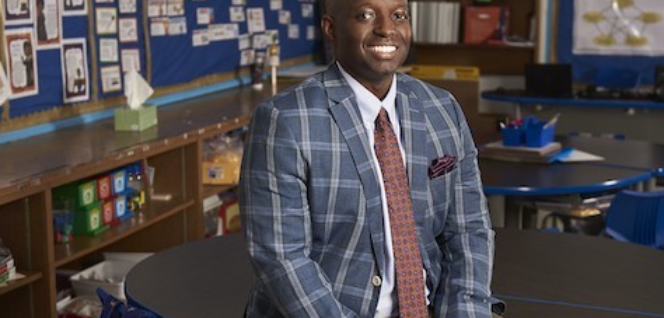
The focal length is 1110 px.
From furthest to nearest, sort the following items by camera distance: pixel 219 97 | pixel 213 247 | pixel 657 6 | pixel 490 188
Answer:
pixel 657 6
pixel 219 97
pixel 490 188
pixel 213 247

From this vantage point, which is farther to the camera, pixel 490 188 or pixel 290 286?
pixel 490 188

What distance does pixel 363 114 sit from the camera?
2.16m

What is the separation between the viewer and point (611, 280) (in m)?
2.73

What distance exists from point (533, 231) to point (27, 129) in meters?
2.12

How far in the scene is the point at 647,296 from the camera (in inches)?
102

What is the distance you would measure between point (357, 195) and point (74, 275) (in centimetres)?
243

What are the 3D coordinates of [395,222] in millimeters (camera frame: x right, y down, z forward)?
(122, 120, 2119)

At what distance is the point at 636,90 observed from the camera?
24.1ft

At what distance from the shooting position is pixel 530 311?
250 centimetres

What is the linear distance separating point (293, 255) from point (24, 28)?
2.61 metres

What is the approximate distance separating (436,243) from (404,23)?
46 centimetres

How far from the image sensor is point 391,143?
2150 mm

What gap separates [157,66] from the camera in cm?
549

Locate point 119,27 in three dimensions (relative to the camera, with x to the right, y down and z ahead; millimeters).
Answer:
(-960, -596, 5070)

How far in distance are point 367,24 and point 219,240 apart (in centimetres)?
124

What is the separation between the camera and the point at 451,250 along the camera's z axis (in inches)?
89.7

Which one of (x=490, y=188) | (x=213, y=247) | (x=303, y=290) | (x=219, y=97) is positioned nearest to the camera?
(x=303, y=290)

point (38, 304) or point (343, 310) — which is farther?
point (38, 304)

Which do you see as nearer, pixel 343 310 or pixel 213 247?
pixel 343 310

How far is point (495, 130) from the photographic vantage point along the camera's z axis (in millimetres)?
5501

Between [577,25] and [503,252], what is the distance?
520 cm

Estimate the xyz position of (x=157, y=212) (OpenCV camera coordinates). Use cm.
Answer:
(-70, 21, 450)
